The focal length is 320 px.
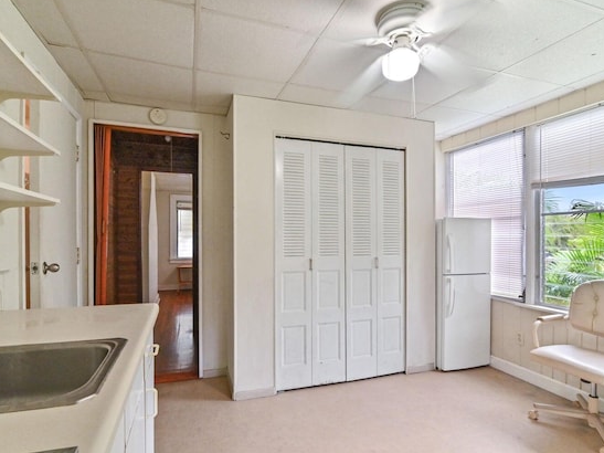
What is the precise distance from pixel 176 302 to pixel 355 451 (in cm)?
449

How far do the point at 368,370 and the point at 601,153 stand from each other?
2657 millimetres

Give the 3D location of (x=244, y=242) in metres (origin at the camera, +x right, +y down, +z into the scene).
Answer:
(-0.48, 0.13, 2.65)

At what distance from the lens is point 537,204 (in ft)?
9.90

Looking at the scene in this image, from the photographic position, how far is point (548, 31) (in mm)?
1857

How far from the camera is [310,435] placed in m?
2.11

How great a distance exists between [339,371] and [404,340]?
739mm

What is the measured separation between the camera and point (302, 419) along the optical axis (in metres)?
2.31

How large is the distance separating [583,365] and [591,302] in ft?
1.87

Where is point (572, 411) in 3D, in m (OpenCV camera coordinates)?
(1.88, 1.29, 2.22)

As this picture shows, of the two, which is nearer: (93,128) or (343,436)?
(343,436)

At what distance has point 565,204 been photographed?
2.81 meters

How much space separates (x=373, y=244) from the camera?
3.05 m

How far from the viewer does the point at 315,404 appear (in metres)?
2.51

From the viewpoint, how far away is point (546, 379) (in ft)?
9.15

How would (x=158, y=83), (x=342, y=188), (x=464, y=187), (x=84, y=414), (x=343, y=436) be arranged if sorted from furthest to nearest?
(x=464, y=187)
(x=342, y=188)
(x=158, y=83)
(x=343, y=436)
(x=84, y=414)

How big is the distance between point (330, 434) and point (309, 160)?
2.12 meters

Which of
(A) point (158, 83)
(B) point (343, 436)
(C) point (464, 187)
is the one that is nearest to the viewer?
(B) point (343, 436)

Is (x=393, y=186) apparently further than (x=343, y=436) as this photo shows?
Yes

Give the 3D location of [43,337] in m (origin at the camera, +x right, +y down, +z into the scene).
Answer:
(-0.94, 0.40, 1.15)

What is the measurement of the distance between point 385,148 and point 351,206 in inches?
27.5

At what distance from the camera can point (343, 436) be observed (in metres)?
2.10

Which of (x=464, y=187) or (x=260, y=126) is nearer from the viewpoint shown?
(x=260, y=126)
